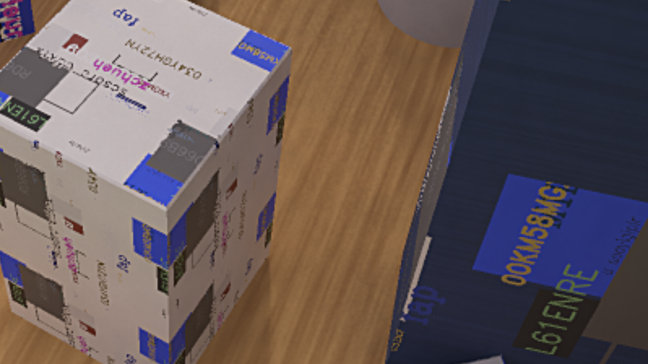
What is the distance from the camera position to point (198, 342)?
406mm

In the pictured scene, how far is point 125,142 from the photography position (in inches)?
12.56

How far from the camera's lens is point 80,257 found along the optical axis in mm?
356

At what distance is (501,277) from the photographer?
352 mm

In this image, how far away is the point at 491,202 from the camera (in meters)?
0.323

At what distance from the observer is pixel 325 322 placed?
1.419ft

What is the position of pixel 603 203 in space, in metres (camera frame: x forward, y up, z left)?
(0.314, -0.006, -0.079)

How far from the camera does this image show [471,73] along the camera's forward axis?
296mm

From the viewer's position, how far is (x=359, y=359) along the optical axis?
1.394ft

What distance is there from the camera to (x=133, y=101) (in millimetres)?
328

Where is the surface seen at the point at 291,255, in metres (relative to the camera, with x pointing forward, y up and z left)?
(0.449, -0.030, 0.013)
